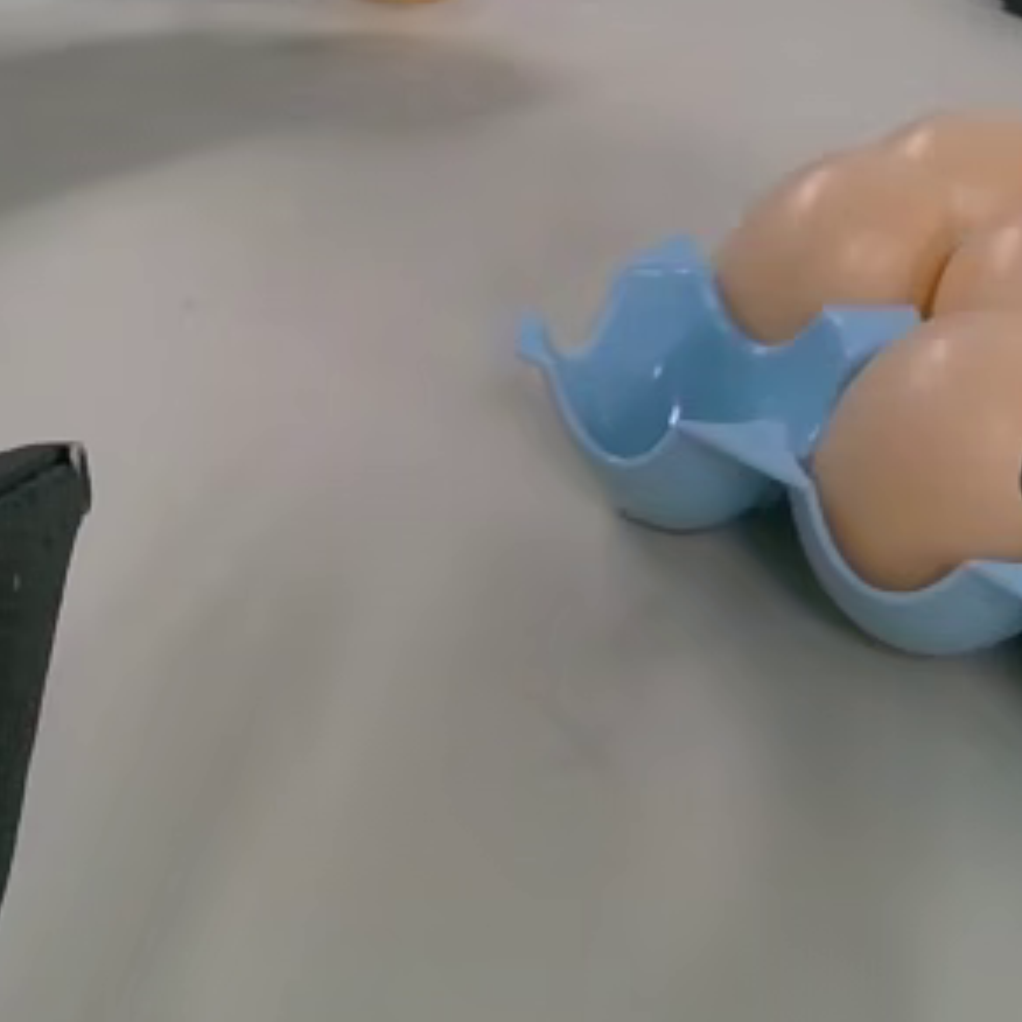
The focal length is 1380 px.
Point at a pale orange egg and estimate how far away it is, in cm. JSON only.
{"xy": [852, 236], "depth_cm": 25.3}
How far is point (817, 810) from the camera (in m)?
0.20
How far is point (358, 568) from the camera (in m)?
0.23
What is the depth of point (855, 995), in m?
0.17
